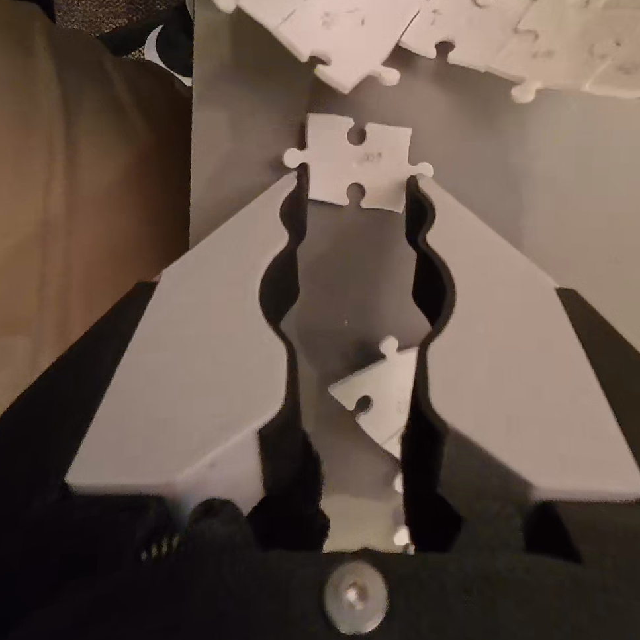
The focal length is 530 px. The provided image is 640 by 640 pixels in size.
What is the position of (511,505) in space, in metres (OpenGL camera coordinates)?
(0.023, -0.021, -0.066)

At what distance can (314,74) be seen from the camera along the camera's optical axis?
0.145 m

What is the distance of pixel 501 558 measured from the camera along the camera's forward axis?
0.056 metres

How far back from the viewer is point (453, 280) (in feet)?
0.306

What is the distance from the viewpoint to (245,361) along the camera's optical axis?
0.268 ft

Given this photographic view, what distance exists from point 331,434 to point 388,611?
0.117m

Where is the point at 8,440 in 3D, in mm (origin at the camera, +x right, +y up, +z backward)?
(-39, -14, -74)

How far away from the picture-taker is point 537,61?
0.122 metres

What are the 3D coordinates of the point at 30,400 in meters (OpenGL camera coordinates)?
(-0.039, -0.010, -0.078)

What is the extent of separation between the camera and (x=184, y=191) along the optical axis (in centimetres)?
24.1

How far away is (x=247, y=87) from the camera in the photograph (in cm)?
14.7

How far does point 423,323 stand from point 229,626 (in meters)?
0.119

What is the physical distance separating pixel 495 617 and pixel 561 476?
0.021 meters

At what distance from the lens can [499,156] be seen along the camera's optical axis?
0.149 m

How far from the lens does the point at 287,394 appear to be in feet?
0.253

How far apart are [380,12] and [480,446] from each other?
0.380 feet
